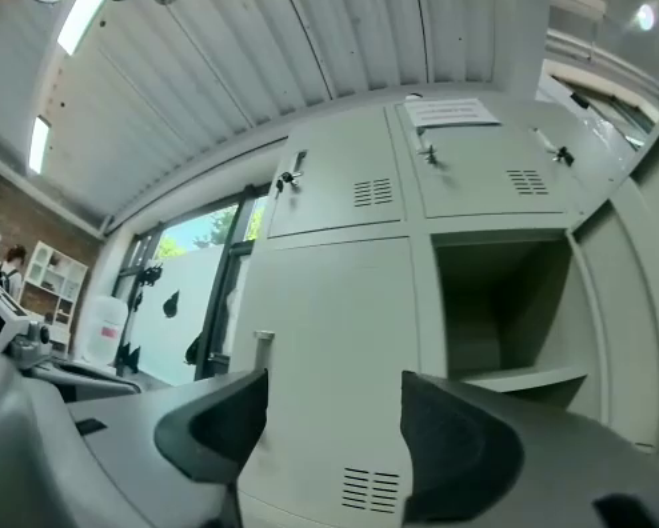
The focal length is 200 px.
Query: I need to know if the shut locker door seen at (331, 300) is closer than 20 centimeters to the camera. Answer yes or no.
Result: no
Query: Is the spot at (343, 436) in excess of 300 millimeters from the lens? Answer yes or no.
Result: no
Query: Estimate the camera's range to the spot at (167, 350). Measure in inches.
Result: 54.2 inches.
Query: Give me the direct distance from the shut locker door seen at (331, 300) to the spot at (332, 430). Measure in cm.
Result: About 17.3 centimeters apart.
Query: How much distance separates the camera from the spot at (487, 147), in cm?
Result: 31.7 centimeters.
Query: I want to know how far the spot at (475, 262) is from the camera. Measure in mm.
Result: About 348 millimeters.
